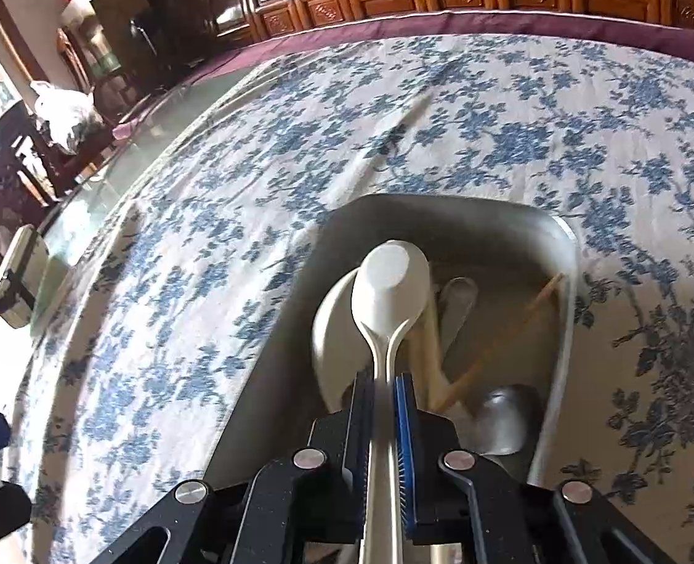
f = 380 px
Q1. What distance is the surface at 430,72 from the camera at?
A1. Approximately 388 millimeters.

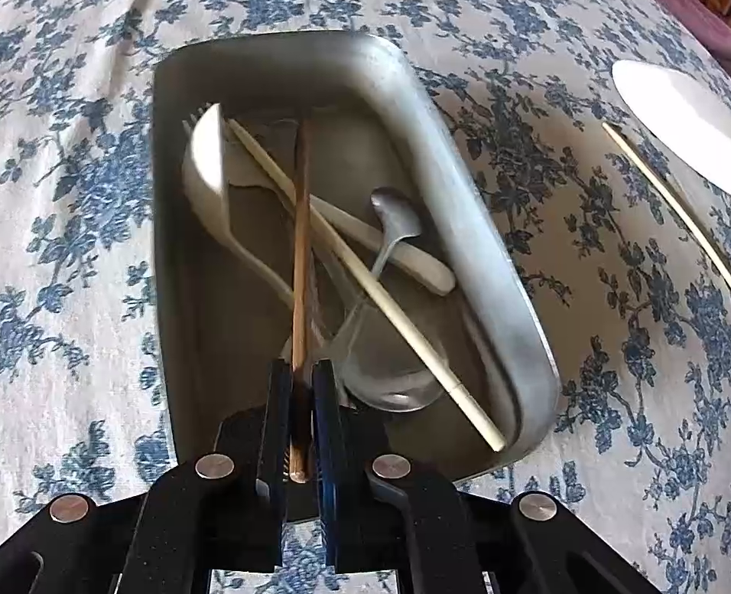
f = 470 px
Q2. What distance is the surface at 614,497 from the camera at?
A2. Approximately 185 millimeters.

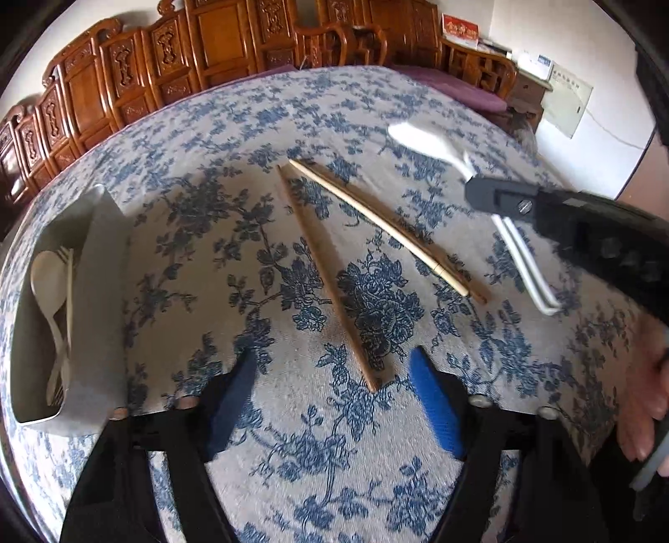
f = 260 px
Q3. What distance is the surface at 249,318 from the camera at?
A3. Approximately 149 millimeters.

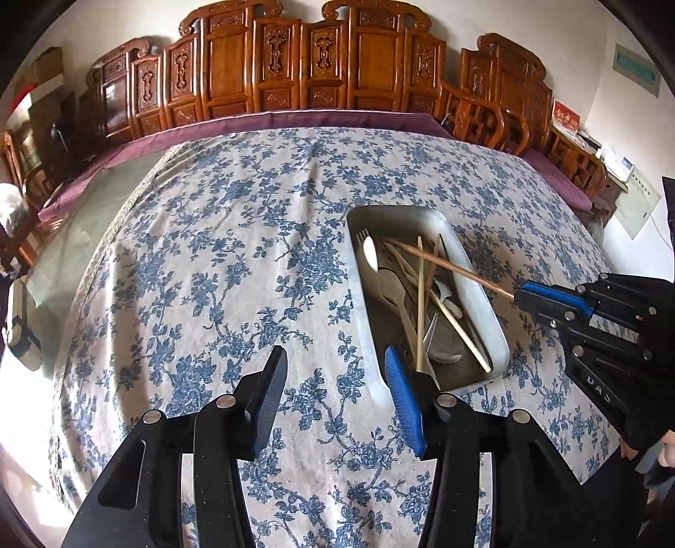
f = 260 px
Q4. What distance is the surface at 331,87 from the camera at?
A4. Approximately 951 millimeters.

